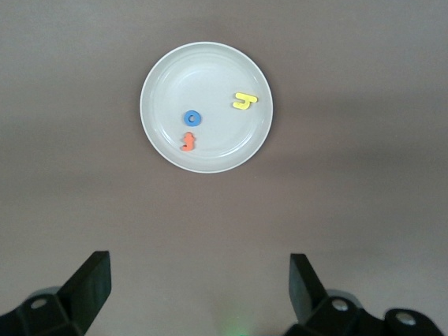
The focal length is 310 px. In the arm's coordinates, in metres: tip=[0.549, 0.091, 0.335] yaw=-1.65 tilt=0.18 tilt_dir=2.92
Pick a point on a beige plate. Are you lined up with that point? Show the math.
Beige plate: at (205, 64)
Going straight down, the gripper lands at: (219, 125)
Offset right in the picture ≈ -0.018 m
Offset up in the picture ≈ 0.094 m
Picture right, in the arm's axes = (cos(yaw), sin(yaw)) = (cos(-1.65), sin(-1.65)) = (-0.079, -0.997)
Picture up, in the arm's axes = (-sin(yaw), cos(yaw)) = (0.997, -0.079)
Move = offset right * picture right + offset up * picture up = -0.018 * (-0.079, -0.997) + 0.094 * (0.997, -0.079) = (0.095, 0.011) m
New position = tip + move = (0.549, 0.091) + (0.095, 0.011) = (0.644, 0.102) m
Distance to move = sqrt(0.095^2 + 0.011^2) = 0.096 m
Lined up (within 0.02 m)? 0.096 >= 0.02, so no
